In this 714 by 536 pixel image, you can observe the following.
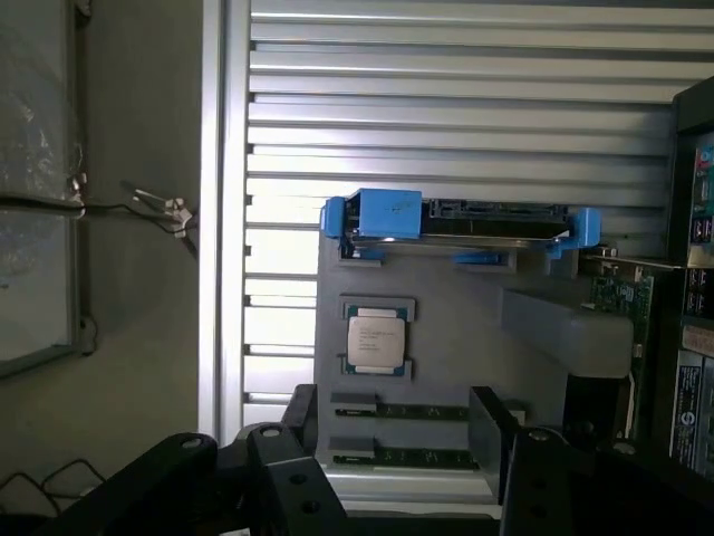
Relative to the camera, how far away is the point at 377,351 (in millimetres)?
328

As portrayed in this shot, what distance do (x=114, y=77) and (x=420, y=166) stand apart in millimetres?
1125

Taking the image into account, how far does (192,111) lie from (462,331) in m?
1.042

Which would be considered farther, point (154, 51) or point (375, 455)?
point (154, 51)

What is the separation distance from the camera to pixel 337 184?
0.345 metres

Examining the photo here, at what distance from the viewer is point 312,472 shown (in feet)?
0.268

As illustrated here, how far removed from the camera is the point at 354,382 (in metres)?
0.343

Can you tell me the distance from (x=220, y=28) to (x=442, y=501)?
16.14 inches

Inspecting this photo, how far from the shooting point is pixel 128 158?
1.139 metres

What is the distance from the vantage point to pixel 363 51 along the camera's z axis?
33.9cm

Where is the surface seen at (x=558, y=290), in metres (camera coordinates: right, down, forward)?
(0.155, 0.014, 0.335)

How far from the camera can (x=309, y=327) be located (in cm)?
35.1

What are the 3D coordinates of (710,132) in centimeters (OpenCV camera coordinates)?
(24.9, -9.9, 30.6)

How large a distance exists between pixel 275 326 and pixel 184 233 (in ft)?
2.899

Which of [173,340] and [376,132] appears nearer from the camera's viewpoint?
[376,132]

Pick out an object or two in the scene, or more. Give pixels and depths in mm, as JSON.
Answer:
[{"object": "cpu", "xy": [376, 340], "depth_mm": 329}]

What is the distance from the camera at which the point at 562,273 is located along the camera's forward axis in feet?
1.037

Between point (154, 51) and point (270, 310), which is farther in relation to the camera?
point (154, 51)
